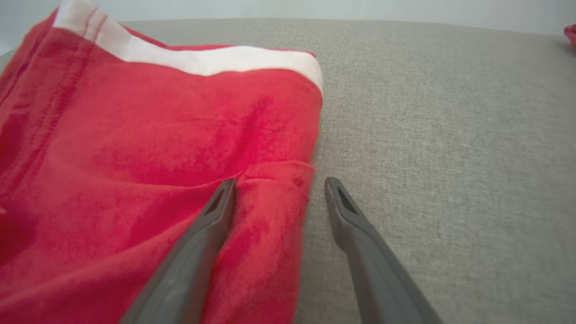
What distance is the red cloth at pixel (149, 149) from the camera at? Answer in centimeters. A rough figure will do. Roughly 10 centimeters.
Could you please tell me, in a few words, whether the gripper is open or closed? It is open.
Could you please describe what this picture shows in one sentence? A red cloth with a white edge lies on a grey surface, with two dark gripper fingers reaching in from the bottom of the picture.
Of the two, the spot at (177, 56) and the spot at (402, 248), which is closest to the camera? the spot at (402, 248)
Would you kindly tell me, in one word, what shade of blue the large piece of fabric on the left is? Red
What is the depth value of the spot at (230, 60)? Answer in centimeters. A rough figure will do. Roughly 12 centimeters from the viewpoint.
